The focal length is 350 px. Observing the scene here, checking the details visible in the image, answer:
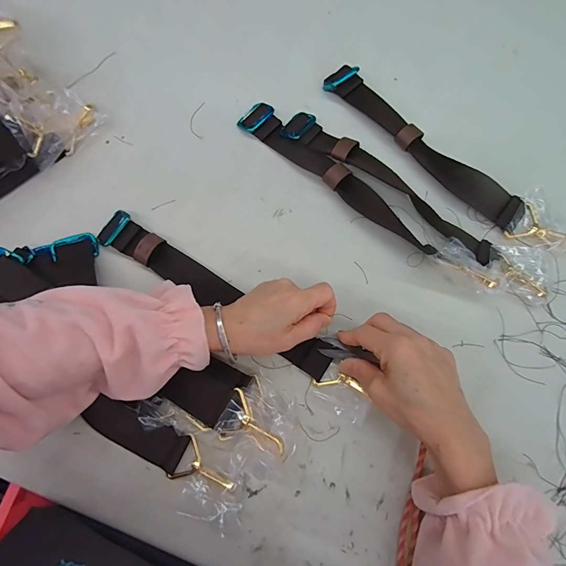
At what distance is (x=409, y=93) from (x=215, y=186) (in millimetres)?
267

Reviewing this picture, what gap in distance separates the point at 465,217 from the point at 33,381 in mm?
422

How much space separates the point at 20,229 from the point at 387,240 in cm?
40.9

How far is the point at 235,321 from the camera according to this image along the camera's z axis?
0.292 m

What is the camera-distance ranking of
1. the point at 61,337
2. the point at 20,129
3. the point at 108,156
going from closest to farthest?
the point at 61,337
the point at 20,129
the point at 108,156

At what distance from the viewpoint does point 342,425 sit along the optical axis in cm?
32.7

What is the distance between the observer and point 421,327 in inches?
13.66

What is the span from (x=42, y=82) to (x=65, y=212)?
0.180m

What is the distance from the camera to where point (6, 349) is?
0.755 ft

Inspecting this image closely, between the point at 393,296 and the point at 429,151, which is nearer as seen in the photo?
the point at 393,296

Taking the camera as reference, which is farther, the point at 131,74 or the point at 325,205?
the point at 131,74

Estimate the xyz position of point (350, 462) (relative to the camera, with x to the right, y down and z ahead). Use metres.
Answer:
(0.062, 0.165, 0.320)

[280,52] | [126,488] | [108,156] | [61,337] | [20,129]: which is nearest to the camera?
[61,337]

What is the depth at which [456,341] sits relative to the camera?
0.347 m

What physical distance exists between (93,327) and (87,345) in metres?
0.013

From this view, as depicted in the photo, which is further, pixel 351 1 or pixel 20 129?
pixel 351 1

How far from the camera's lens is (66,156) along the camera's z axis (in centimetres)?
41.5

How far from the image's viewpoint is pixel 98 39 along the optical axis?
0.453 m

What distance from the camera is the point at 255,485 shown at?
1.030 feet

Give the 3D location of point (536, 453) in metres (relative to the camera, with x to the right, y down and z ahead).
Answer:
(0.232, 0.156, 0.318)

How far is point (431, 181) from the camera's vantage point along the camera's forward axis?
0.393 m

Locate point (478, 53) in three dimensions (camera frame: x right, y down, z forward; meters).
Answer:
(0.257, -0.301, 0.456)

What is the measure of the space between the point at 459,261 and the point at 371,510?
24.2 cm
